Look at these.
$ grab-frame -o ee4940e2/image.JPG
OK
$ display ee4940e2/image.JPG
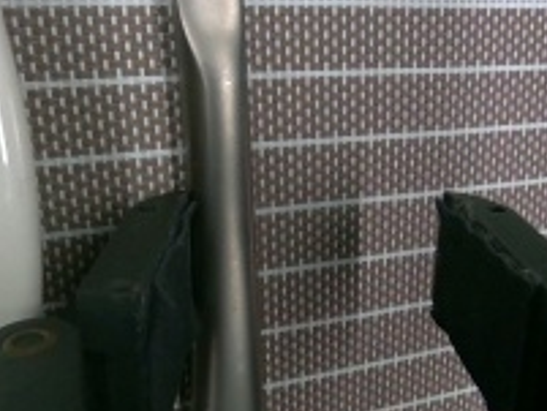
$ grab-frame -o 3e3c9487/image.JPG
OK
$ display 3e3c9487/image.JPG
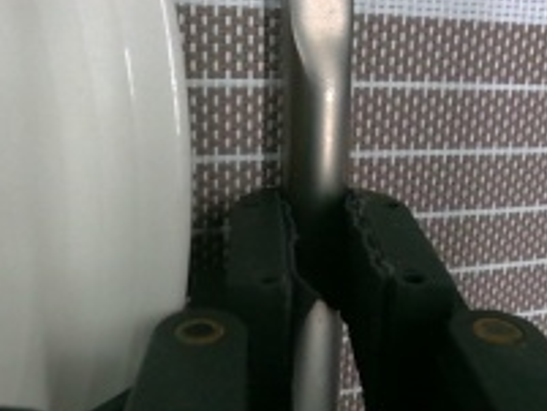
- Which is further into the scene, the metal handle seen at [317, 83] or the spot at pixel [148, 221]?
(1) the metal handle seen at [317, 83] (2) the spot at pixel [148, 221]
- 1
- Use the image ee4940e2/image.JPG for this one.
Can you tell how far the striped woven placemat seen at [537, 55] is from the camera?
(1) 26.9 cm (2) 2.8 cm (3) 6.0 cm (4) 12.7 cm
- 4
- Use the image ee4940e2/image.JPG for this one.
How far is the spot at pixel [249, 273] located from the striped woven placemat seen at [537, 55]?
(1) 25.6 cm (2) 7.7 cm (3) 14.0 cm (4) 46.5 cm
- 2
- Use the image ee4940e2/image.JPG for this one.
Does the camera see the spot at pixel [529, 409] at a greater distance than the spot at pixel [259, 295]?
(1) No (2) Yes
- 1
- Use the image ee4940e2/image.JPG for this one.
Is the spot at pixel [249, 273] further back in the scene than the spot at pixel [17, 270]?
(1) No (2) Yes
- 2
